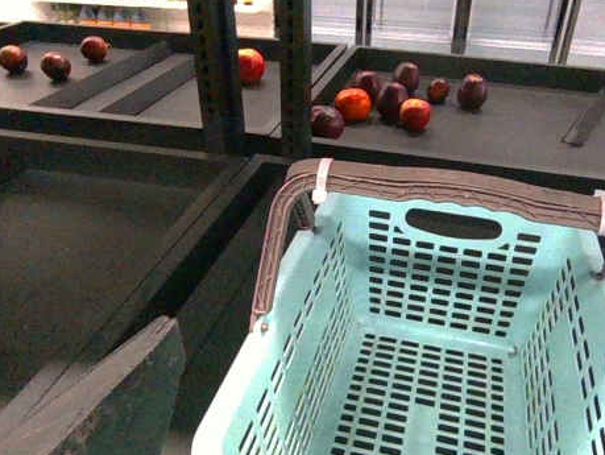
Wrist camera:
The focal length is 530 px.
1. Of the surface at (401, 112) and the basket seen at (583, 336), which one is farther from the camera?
the surface at (401, 112)
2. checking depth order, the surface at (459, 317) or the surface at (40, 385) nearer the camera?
the surface at (40, 385)
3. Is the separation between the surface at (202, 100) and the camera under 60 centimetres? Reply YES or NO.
NO
